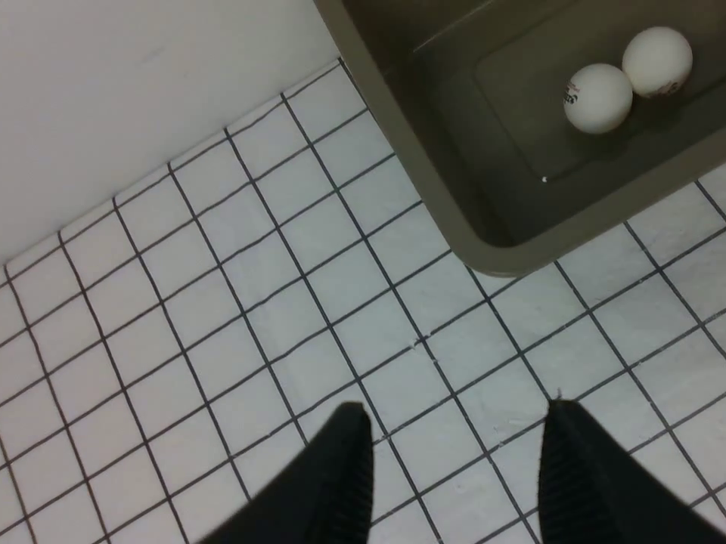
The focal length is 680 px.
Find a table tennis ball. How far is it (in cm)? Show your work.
Location: (597, 89)
Edges: (595, 134), (601, 64)
Size in pixels = √((601 − 595)² + (134 − 64)²) = 70 px
Physical size ≈ 4.0 cm
Depth = focal length × physical size / size in pixels = 680 × 4.0 / 70 = 38.9 cm
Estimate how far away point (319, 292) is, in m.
0.445
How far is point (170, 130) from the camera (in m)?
0.457
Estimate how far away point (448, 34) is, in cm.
44.5
